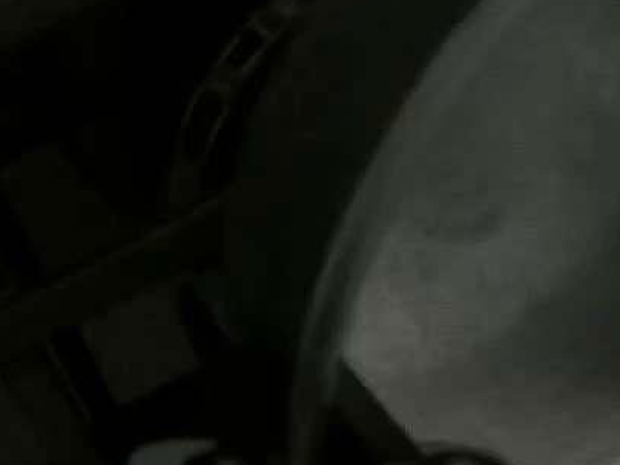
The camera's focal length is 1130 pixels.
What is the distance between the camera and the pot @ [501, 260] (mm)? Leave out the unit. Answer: 224
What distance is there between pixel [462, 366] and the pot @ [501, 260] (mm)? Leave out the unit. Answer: 21
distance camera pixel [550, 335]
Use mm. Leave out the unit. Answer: 230
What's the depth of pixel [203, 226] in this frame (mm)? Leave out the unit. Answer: 216
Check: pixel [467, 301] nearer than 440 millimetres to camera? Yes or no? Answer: Yes.
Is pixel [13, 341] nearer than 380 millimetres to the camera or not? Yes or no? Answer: Yes.
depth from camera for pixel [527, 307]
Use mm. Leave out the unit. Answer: 228
